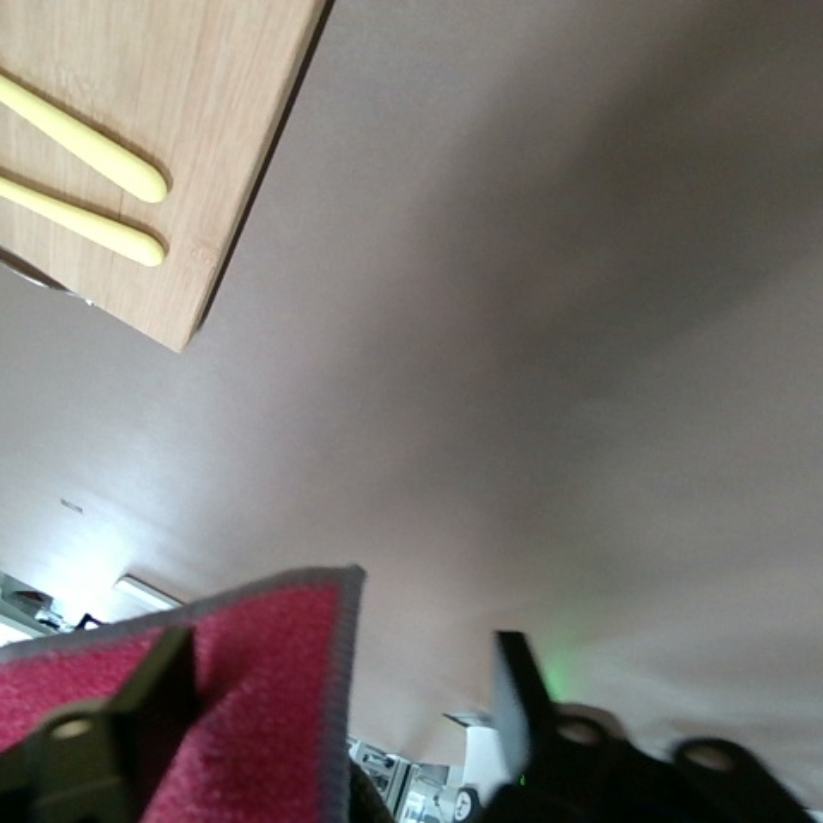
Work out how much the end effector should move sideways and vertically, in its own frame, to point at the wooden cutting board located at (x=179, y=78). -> left by 74 mm, up by 182 mm
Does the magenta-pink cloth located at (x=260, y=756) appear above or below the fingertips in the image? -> below
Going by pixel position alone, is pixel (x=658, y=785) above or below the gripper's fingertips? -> below
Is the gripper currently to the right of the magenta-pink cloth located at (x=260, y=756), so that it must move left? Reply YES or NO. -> YES
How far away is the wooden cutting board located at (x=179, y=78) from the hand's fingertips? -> 232 mm
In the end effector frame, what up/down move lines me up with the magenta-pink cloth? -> down by 13 mm
